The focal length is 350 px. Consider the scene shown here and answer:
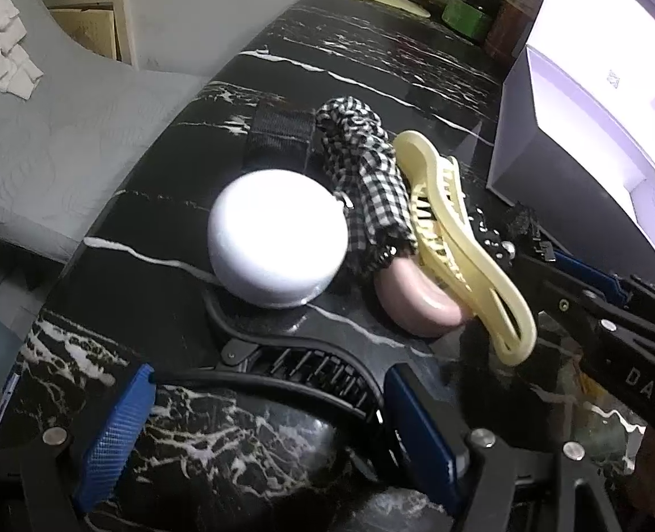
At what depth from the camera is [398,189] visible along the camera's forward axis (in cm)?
13.6

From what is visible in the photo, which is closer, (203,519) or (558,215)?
(203,519)

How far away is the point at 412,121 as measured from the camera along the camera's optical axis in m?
0.227

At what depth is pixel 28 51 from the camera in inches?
15.89

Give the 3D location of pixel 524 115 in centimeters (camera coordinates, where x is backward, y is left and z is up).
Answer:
(-19.6, -13.9, 10.1)

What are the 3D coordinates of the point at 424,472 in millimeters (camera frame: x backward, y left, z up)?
(-75, -27, -51)

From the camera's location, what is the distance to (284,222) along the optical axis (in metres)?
0.115

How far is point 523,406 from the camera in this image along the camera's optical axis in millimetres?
144

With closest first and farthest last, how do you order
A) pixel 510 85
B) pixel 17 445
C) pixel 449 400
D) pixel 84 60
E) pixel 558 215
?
pixel 17 445, pixel 449 400, pixel 558 215, pixel 510 85, pixel 84 60

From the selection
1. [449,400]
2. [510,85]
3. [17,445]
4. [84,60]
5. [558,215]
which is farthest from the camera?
[84,60]

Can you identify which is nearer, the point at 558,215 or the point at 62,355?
the point at 62,355

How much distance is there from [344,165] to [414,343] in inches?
3.36

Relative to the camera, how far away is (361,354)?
0.137 metres

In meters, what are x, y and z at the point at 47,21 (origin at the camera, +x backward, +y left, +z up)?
(-0.422, 0.570, 0.546)

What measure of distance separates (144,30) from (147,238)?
0.761 meters

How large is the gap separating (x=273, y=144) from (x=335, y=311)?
0.236 ft

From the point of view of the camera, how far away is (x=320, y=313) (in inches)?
5.54

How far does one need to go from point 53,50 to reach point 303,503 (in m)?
0.864

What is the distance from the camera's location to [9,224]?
1.265 ft

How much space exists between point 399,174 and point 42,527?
0.166 metres

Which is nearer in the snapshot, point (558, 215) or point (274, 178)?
point (274, 178)

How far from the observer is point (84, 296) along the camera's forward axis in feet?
0.383

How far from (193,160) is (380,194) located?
9.8cm
